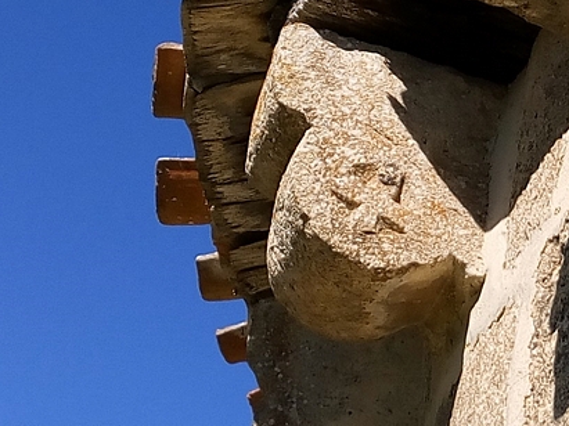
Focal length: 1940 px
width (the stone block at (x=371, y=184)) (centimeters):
23
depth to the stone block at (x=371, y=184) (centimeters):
191
